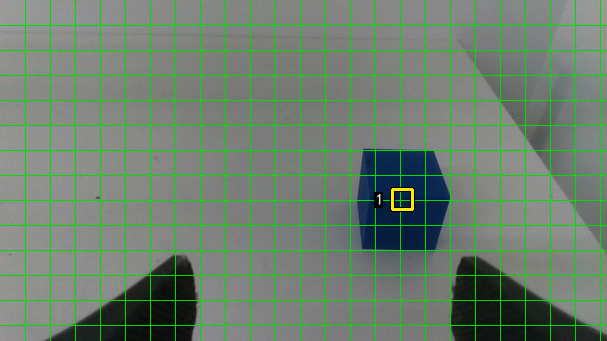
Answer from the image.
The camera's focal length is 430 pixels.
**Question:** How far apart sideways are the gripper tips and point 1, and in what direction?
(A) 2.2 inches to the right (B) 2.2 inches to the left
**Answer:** A

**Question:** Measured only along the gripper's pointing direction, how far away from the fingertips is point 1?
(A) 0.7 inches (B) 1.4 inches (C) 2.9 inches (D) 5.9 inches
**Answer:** D

